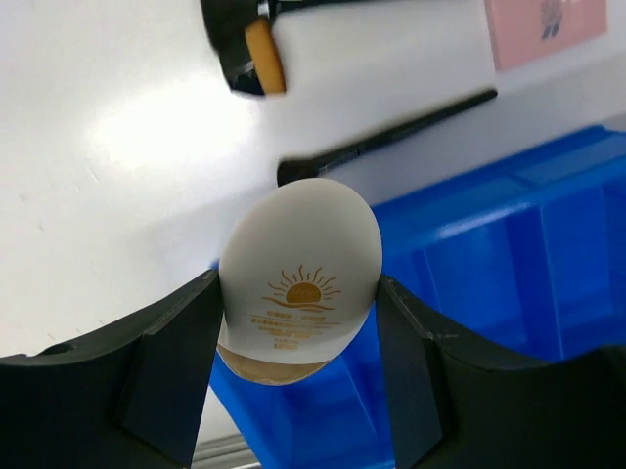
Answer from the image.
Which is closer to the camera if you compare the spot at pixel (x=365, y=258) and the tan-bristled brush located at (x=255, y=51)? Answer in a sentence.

The nearer one is the spot at pixel (x=365, y=258).

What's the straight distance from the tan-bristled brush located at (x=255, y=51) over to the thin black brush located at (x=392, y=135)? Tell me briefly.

113 millimetres

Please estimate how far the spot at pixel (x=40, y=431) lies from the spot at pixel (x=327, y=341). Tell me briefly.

Looks like 101 millimetres.

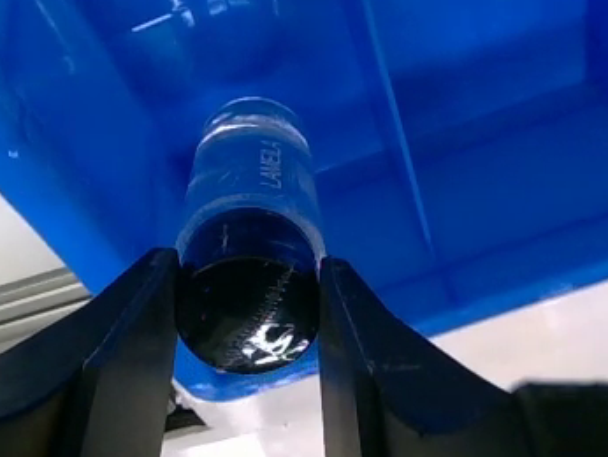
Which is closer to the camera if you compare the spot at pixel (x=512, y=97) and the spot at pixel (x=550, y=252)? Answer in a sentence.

The nearer one is the spot at pixel (x=550, y=252).

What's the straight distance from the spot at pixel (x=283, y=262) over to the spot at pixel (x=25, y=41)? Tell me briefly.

82 millimetres

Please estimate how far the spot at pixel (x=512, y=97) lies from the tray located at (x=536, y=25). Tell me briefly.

Looks like 30 millimetres.

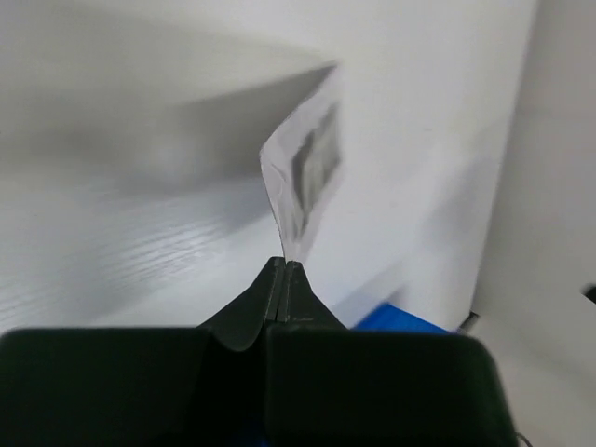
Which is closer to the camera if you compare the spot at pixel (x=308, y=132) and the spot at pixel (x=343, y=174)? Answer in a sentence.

The nearer one is the spot at pixel (x=308, y=132).

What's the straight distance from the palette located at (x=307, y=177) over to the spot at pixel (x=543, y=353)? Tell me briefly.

745 millimetres

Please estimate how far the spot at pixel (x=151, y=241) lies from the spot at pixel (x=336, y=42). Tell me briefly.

Looks like 172 millimetres.

